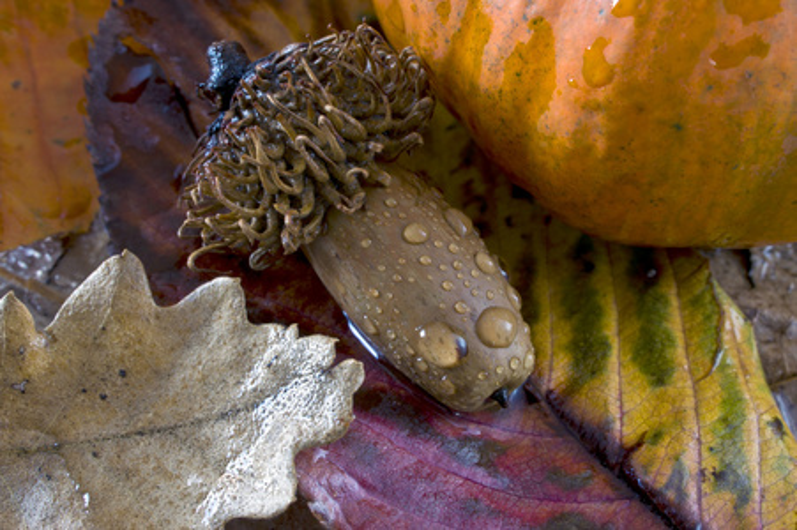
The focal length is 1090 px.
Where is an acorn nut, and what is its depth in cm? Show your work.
Position in the image: (354, 209)
Edges: (220, 43), (509, 393)
Span in the image = sqrt((509 - 220)^2 + (393 - 43)^2) = 454 px
Actual span ≈ 4.6 cm
Distance = focal length * actual span / span in the image = 1090 * 4.6 / 454 = 11.0 cm
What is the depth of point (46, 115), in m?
0.14
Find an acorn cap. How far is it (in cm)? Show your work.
Position in the image: (301, 142)
Edges: (189, 257), (409, 48)
Span in the image = sqrt((409 - 189)^2 + (257 - 48)^2) = 303 px
Actual span ≈ 3.1 cm
Distance = focal length * actual span / span in the image = 1090 * 3.1 / 303 = 11.2 cm
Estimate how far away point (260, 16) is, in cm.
13.5
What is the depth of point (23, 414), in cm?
10.8
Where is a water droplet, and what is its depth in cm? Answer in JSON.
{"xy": [440, 345], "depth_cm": 10.9}
